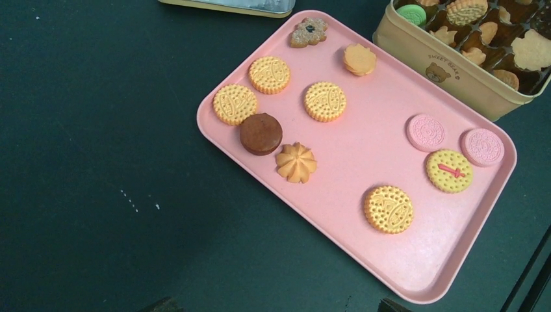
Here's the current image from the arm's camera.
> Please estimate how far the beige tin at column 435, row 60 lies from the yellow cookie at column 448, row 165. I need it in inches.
5in
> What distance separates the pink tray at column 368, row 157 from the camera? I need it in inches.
12in
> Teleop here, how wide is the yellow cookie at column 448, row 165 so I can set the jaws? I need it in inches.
2in
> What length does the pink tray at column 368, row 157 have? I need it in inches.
12in
